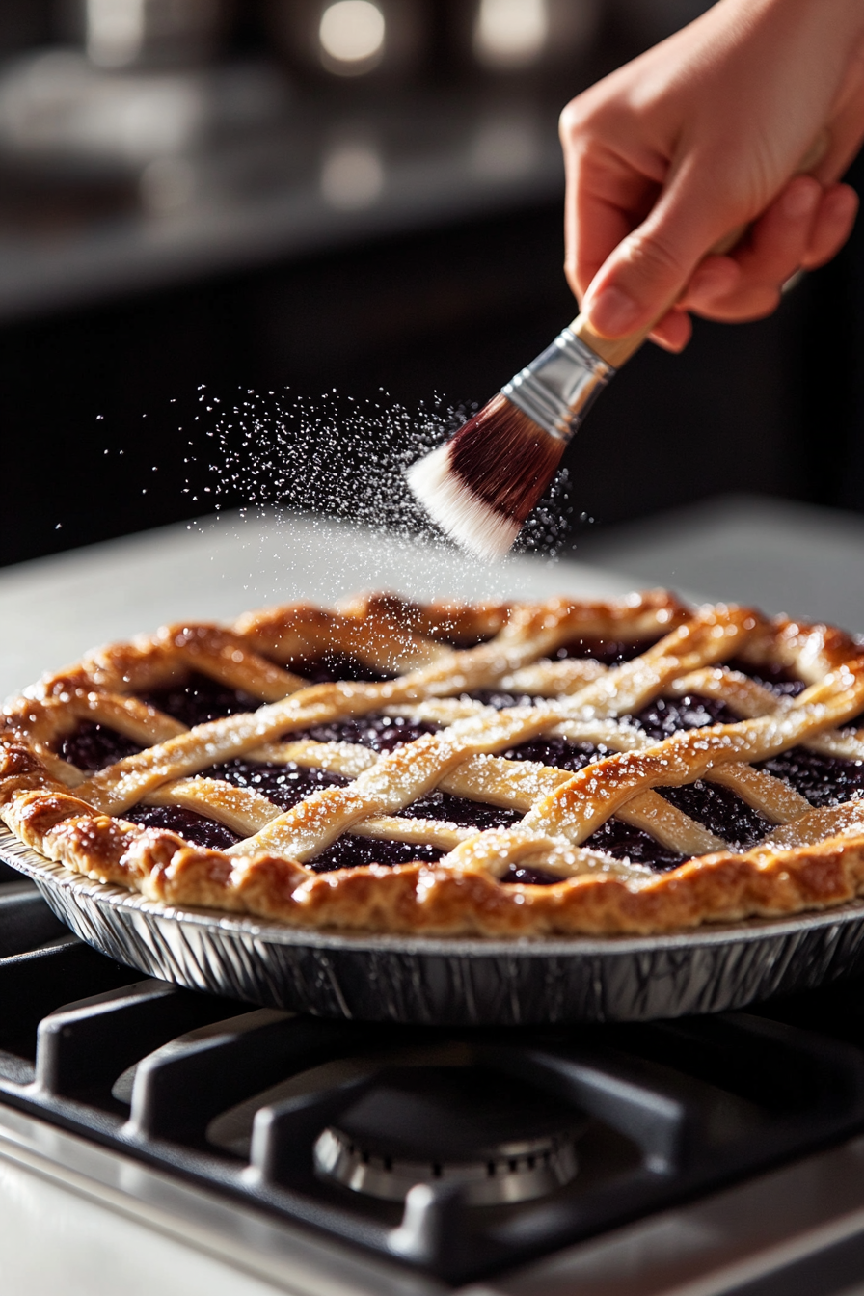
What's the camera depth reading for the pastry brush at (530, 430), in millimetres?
About 791 mm.
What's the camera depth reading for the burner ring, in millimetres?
About 635 mm.
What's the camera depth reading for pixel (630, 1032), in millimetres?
About 690 mm.
